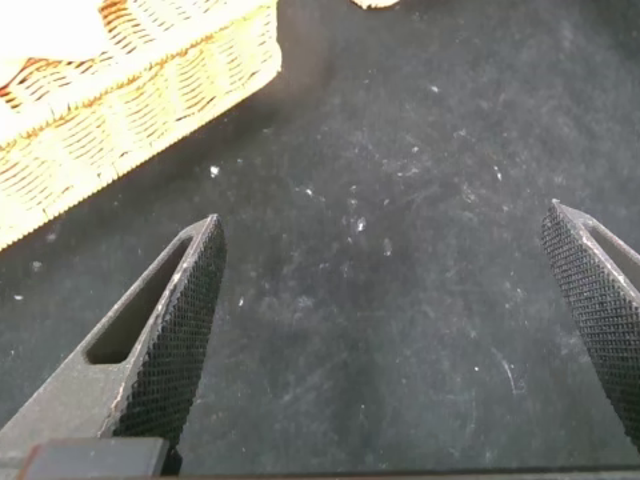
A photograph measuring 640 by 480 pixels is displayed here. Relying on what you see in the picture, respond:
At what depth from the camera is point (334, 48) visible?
11.54 inches

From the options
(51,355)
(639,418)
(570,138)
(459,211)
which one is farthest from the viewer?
(570,138)

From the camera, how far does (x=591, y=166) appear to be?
275 millimetres

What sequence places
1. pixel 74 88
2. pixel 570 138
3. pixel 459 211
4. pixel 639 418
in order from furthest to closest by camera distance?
pixel 570 138 → pixel 459 211 → pixel 74 88 → pixel 639 418

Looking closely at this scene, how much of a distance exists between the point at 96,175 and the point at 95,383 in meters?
0.19

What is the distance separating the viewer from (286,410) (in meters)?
0.20

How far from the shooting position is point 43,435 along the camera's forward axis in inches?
2.64

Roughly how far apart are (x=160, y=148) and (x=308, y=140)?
0.09 m

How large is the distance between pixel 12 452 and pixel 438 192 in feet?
0.76

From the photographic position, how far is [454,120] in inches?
10.98

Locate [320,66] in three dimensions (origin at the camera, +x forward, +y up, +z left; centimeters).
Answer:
(28.6, 11.6, -0.1)

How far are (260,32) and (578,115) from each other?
22.3 cm

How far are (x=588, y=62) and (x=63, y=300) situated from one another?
382 millimetres

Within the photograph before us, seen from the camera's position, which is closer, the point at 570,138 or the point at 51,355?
the point at 51,355

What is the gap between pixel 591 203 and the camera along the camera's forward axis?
26.4 cm

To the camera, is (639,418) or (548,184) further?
(548,184)

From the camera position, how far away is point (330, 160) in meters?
0.26

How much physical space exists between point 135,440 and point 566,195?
27.8 cm

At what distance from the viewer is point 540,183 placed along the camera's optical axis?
26.6cm

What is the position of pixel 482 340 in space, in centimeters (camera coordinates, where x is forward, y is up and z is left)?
(22.5, -5.4, -8.7)

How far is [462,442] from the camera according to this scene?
20.5 centimetres

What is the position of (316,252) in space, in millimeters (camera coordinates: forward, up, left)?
(237, -7, 1)
